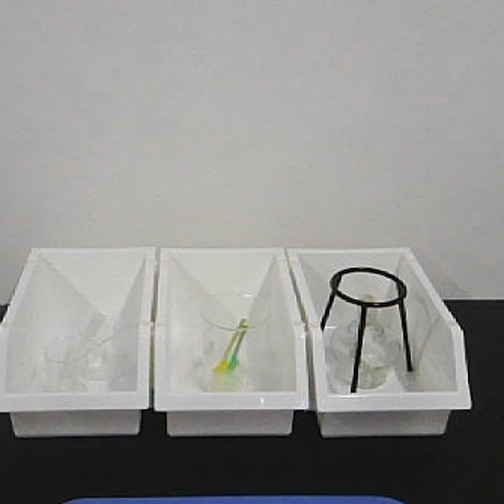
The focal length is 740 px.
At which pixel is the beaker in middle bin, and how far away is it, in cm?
(226, 331), 93.7 cm
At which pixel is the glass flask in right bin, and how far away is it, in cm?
(379, 364), 85.0 cm
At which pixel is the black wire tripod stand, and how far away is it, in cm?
(352, 270), 91.5 cm
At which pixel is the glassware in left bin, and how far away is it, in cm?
(71, 361), 87.6 cm
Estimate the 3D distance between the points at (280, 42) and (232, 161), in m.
0.158
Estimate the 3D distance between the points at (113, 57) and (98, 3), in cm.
6.3
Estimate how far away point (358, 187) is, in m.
0.951
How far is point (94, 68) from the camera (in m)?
0.884
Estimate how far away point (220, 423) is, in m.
0.763
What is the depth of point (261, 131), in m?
0.922
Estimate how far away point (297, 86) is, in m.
0.900
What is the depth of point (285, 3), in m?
0.860
